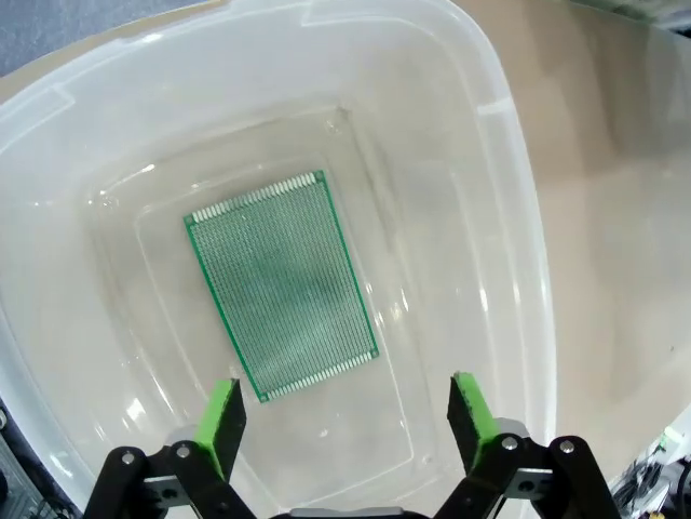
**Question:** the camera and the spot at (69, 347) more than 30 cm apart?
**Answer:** no

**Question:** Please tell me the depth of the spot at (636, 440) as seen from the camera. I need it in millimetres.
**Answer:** 402

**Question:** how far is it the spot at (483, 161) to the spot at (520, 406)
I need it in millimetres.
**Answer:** 243

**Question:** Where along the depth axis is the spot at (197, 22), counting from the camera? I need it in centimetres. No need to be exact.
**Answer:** 10

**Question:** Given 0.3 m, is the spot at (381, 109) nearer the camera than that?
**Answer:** yes

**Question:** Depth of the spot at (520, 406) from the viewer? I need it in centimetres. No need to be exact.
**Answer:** 30

